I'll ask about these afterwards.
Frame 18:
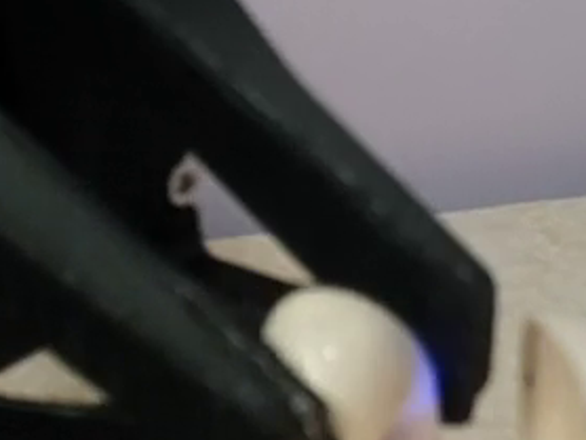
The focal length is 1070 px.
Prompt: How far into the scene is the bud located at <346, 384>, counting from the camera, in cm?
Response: 8.7

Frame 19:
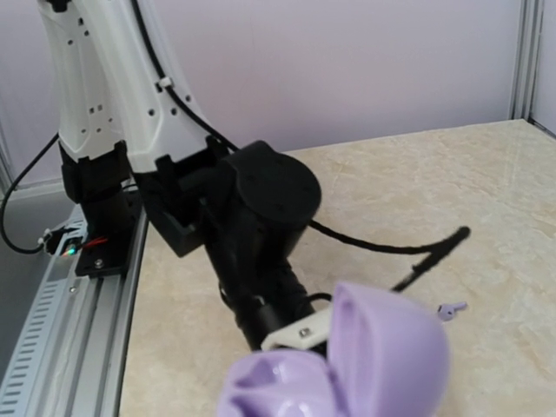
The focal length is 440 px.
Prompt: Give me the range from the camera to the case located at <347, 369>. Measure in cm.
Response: 8.3

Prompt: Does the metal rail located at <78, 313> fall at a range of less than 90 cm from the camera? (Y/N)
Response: Y

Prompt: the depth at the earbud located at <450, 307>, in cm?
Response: 41.3

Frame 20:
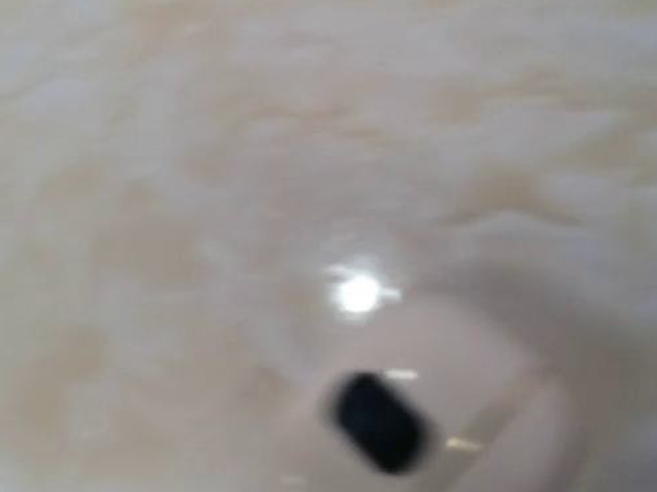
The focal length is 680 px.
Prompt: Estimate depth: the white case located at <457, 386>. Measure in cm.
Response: 13.2

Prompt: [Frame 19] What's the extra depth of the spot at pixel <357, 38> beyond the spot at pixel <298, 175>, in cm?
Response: 44.4

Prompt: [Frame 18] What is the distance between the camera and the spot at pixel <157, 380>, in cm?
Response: 8.2

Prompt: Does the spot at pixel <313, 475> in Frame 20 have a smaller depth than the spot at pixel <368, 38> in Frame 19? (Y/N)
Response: Y

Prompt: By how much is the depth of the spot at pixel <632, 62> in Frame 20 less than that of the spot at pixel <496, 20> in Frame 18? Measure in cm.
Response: 70.2

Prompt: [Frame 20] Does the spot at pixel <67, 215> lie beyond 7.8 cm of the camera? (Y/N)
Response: Y

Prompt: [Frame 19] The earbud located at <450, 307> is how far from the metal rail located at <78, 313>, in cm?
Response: 40.0

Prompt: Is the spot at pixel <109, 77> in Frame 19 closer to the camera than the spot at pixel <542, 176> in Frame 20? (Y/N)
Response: N

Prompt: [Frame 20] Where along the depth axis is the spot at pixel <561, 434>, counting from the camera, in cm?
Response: 12.6

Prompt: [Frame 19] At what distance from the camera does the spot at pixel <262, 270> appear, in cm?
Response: 31.4

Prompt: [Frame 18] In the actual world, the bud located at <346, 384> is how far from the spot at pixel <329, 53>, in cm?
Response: 74.3

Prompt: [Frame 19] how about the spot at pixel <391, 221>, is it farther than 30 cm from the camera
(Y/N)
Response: Y

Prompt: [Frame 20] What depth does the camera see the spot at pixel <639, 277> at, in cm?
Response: 13.0

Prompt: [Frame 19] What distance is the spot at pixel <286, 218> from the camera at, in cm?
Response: 26.9

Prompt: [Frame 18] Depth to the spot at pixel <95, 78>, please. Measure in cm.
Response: 12.4

